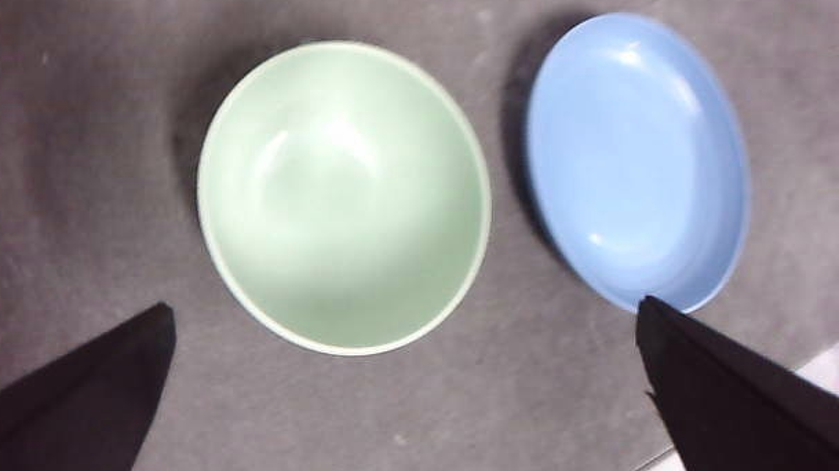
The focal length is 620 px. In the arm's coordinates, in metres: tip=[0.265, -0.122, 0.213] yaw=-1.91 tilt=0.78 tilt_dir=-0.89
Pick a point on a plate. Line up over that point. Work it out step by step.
Plate: pixel (637, 160)
Going straight down, the gripper lands at: (219, 339)
Error right in the image ≈ 0.273 m
Error up in the image ≈ 0.121 m
Image right, in the arm's axes = (cos(yaw), sin(yaw)) = (cos(-1.91), sin(-1.91)) = (-0.333, -0.943)
Image up, in the arm's axes = (-sin(yaw), cos(yaw)) = (0.943, -0.333)
Move = error right * image right + error up * image up = 0.273 * (-0.333, -0.943) + 0.121 * (0.943, -0.333) = (0.023, -0.298) m
Goal = tip + move = (0.265, -0.122) + (0.023, -0.298) = (0.288, -0.420) m
Length of the move = sqrt(0.023^2 + (-0.298)^2) = 0.299 m
Already lined up (within 0.02 m)? 0.299 >= 0.02, so no
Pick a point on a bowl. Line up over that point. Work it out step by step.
Bowl: pixel (345, 197)
Going straight down, the gripper lands at: (219, 339)
Error right in the image ≈ 0.054 m
Error up in the image ≈ 0.069 m
Image right, in the arm's axes = (cos(yaw), sin(yaw)) = (cos(-1.91), sin(-1.91)) = (-0.333, -0.943)
Image up, in the arm's axes = (-sin(yaw), cos(yaw)) = (0.943, -0.333)
Move = error right * image right + error up * image up = 0.054 * (-0.333, -0.943) + 0.069 * (0.943, -0.333) = (0.047, -0.074) m
Goal = tip + move = (0.265, -0.122) + (0.047, -0.074) = (0.312, -0.196) m
Length of the move = sqrt(0.047^2 + (-0.074)^2) = 0.088 m
Already lined up (within 0.02 m)? 0.088 >= 0.02, so no
